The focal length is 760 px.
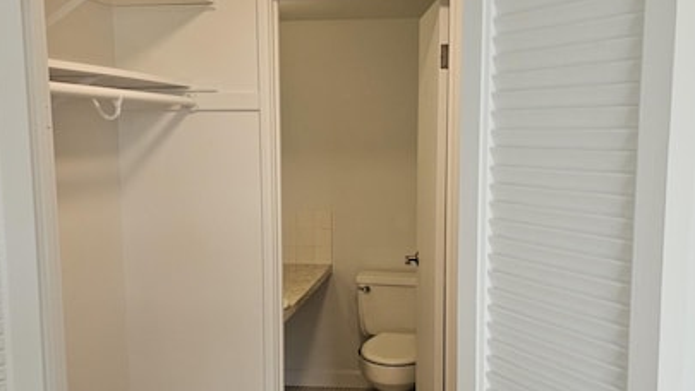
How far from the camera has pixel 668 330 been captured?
0.99 meters

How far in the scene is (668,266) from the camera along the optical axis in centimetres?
98

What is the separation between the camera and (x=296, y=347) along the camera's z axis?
4.75 metres

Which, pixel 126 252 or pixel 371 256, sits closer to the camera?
pixel 126 252

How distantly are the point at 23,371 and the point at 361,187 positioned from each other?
326cm

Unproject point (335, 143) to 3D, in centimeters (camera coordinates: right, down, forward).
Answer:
(-7, -31, 459)

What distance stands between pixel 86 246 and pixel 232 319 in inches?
25.5

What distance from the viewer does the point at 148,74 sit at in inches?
112

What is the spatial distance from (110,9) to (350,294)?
7.63 feet

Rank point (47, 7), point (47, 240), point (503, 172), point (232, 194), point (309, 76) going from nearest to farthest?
point (503, 172)
point (47, 240)
point (47, 7)
point (232, 194)
point (309, 76)

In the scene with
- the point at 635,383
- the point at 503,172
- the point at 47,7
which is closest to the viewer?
the point at 635,383

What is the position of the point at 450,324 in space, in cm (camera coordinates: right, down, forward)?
(41, 51, 299)

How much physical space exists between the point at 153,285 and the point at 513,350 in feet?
6.92

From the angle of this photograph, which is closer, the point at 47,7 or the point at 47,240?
the point at 47,240

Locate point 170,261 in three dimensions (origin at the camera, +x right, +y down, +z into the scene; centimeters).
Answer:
(-72, 27, 306)

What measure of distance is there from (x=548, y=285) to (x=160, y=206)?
2.15 meters

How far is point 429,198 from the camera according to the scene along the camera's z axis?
315 centimetres

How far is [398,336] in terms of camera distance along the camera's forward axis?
4.24m

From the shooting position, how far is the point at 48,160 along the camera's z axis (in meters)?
1.68

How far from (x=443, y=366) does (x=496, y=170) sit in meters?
1.91

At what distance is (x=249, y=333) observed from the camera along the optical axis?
3.04 m

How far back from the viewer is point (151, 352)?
3103mm

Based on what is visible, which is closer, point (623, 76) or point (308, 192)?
point (623, 76)
